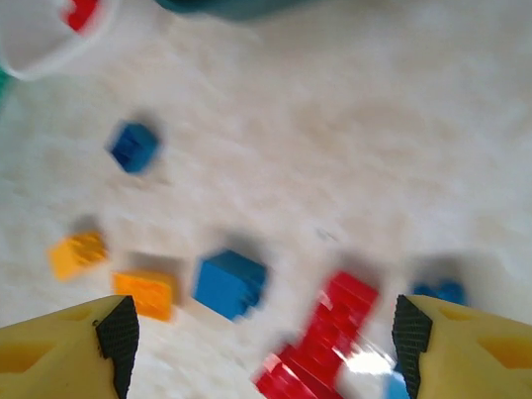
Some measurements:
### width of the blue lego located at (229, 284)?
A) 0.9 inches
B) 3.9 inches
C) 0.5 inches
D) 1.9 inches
D) 1.9 inches

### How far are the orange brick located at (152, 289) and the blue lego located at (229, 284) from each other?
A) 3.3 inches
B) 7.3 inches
A) 3.3 inches

